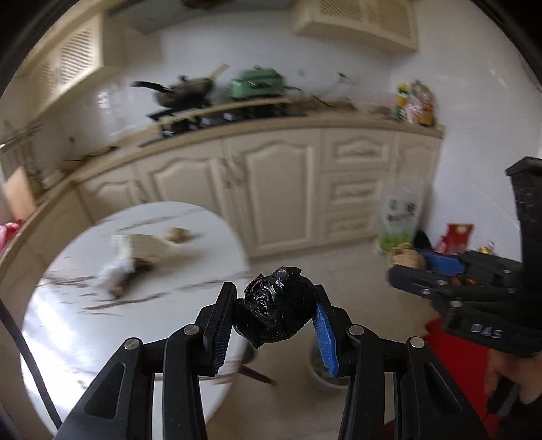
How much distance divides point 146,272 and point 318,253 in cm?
112.3

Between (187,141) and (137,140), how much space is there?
478mm

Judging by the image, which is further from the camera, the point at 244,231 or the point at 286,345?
the point at 244,231

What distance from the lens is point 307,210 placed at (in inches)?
44.28

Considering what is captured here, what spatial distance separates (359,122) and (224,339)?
3.460ft

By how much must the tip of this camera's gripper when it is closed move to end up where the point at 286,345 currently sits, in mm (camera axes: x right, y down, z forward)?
(74, 461, 754)

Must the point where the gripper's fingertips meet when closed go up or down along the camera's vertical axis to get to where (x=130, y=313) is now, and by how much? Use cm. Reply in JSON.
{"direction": "down", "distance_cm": 8.6}

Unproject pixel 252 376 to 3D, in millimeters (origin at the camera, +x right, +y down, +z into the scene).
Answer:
(-74, 600, 768)

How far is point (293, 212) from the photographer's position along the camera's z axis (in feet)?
3.690

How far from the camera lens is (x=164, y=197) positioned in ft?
3.030

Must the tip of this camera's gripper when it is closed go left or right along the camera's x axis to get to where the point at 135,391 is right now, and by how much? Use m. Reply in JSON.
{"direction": "left", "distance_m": 0.044}

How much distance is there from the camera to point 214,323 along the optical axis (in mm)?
84

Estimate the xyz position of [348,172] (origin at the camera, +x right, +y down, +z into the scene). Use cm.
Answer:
(40.2, -32.8, 101.0)

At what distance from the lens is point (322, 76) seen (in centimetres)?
111.9

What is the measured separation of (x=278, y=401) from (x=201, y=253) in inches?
28.77

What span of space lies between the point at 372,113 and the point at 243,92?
808 millimetres

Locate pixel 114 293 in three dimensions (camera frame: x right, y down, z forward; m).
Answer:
(-0.268, 0.099, 0.286)

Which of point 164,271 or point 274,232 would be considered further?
point 274,232

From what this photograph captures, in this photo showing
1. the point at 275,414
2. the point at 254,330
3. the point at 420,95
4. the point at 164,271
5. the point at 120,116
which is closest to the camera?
the point at 254,330

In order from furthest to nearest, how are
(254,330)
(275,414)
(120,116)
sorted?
(120,116)
(275,414)
(254,330)

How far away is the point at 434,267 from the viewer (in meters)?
0.133

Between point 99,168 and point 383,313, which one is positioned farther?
point 383,313

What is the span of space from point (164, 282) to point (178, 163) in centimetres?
69.3

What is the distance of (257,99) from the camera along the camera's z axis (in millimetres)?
831

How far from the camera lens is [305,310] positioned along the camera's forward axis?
10.4cm

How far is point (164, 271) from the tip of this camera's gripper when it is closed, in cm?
27.0

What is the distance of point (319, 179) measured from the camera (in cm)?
101.9
